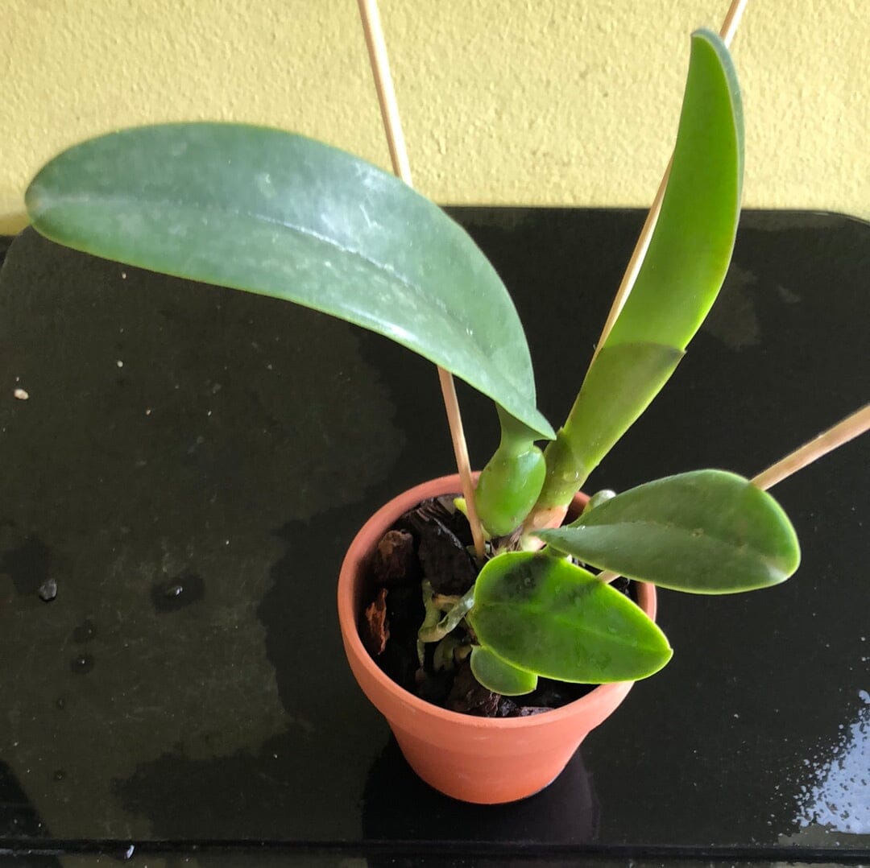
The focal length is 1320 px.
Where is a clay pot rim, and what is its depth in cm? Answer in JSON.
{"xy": [398, 691], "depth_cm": 35.4}
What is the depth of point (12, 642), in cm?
44.9
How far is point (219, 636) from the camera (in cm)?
45.2
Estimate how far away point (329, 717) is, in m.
0.434
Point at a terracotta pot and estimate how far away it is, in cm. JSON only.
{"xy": [456, 734], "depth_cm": 35.2}
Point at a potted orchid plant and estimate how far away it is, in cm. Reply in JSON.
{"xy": [480, 344], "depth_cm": 30.1}
